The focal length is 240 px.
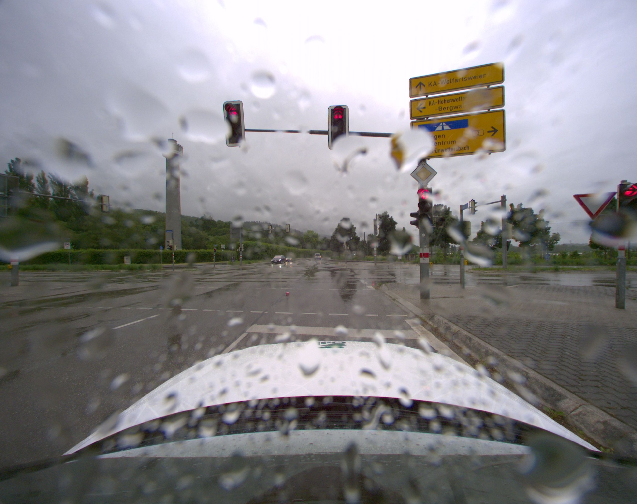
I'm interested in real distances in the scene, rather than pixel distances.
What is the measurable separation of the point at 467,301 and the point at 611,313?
298cm

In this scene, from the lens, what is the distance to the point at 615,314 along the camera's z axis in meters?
5.66

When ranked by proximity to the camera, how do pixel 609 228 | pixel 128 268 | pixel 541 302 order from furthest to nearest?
pixel 609 228
pixel 128 268
pixel 541 302

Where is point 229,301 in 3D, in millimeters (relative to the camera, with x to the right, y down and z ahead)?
(-2990, 1610, 7621)

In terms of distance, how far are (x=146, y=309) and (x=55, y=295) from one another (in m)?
6.64

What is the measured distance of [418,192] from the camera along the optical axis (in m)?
7.47

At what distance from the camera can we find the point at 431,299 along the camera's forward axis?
24.3ft

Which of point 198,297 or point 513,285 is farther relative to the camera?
point 513,285

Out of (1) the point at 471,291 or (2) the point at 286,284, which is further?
(2) the point at 286,284

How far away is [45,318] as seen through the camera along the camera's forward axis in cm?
608

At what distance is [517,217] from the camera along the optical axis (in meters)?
35.0

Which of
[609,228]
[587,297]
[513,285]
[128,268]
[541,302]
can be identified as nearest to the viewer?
[541,302]

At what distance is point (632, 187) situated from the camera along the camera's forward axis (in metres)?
6.14

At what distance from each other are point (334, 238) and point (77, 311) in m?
58.4

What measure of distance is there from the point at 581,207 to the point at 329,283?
905 cm

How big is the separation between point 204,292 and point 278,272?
9699 mm

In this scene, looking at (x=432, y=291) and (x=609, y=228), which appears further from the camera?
(x=609, y=228)

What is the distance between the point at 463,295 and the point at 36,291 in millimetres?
18655

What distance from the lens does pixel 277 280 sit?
1391 centimetres

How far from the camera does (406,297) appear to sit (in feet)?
25.2

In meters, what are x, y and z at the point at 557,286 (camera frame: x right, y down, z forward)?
(9.11, 1.39, 9.26)

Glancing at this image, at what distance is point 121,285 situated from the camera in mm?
13097

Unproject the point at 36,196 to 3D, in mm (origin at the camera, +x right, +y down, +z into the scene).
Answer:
(-16969, -3174, 14135)
